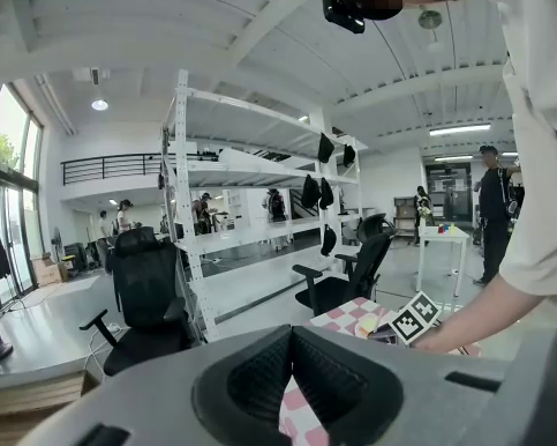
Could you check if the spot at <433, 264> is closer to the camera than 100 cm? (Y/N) N
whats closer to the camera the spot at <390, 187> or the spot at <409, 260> the spot at <409, 260>
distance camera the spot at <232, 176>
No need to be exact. 113 cm
